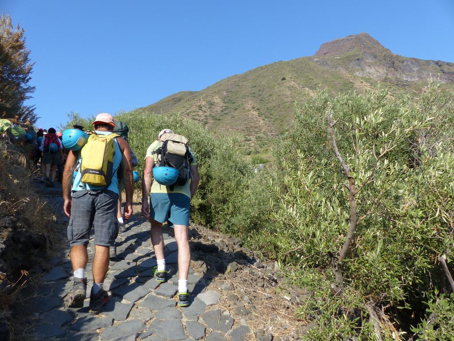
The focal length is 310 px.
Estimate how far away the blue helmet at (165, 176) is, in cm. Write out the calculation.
Opposite edges: (152, 175), (178, 175)
Actual size ~ 30.8 cm
Size in pixels = 178 - 152 = 26 px
Depth = focal length * actual size / size in pixels = 310 * 30.8 / 26 = 367.2 cm
